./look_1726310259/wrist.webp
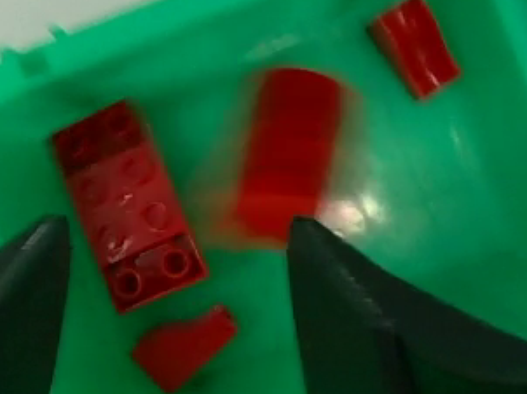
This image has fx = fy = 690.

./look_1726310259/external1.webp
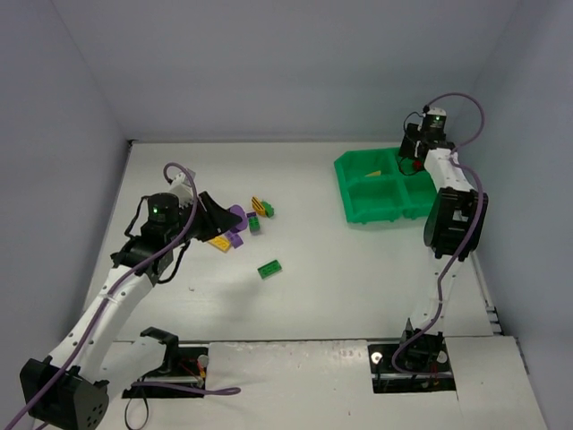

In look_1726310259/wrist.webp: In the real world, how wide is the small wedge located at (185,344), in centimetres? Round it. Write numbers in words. Two centimetres
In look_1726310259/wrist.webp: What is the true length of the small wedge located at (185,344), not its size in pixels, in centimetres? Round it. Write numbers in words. Three centimetres
